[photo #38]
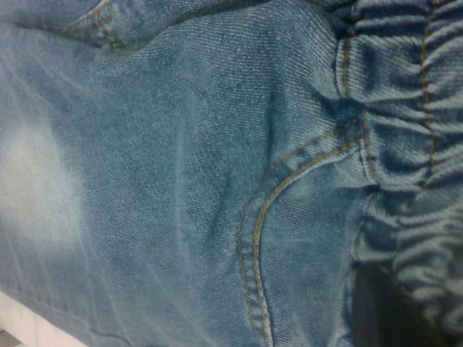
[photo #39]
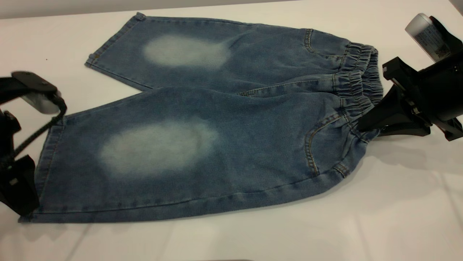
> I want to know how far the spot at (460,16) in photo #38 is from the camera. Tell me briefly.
10.5 centimetres or so.
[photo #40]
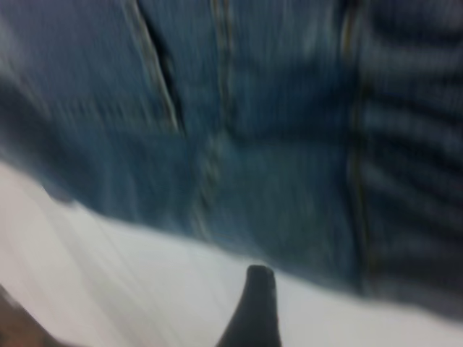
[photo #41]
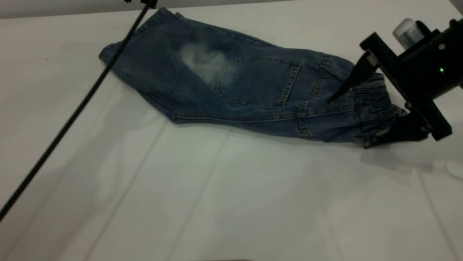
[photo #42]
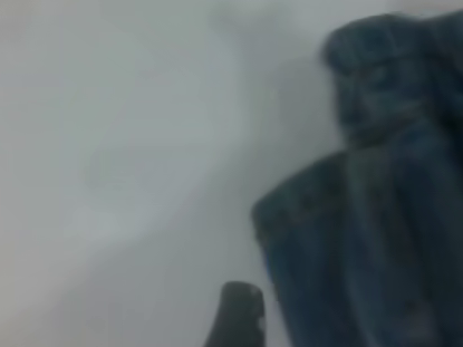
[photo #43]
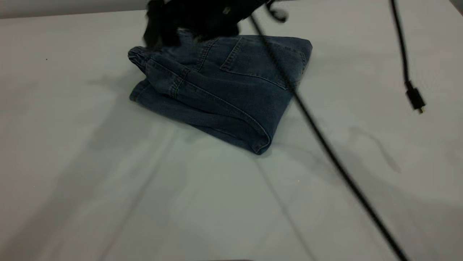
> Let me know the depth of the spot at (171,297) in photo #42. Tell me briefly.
26.2 centimetres from the camera.
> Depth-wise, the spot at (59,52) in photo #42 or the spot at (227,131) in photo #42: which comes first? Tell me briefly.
The spot at (227,131) in photo #42 is in front.
